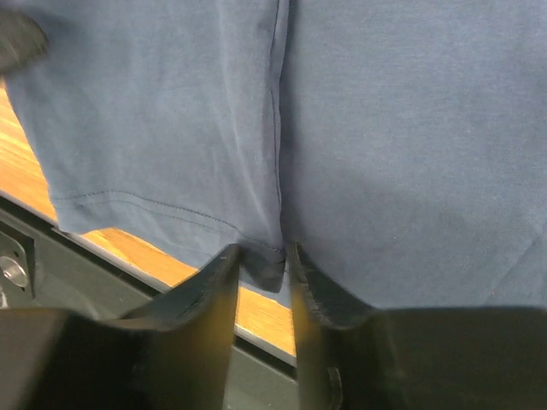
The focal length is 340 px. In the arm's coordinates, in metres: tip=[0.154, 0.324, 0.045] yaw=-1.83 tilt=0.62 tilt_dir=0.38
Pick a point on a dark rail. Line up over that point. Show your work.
Dark rail: pixel (51, 282)
Spot straight below the gripper: (273, 240)
Gap right in the image ≈ -0.205 m
Gap up in the image ≈ -0.083 m
Image right, in the arm's axes = (cos(yaw), sin(yaw)) = (cos(-1.83), sin(-1.83)) = (-0.256, -0.967)
Image up, in the arm's axes = (-sin(yaw), cos(yaw)) = (0.967, -0.256)
Move = gap right · image right + gap up · image up = -0.205 · (-0.256, -0.967) + (-0.083) · (0.967, -0.256) = (-0.028, 0.219) m
Target = tip + move = (0.154, 0.324) + (-0.028, 0.219) = (0.126, 0.543) m
Length of the move = √((-0.028)² + 0.219²) = 0.221 m
Lined up already (within 0.02 m)? 0.221 ≥ 0.02, so no
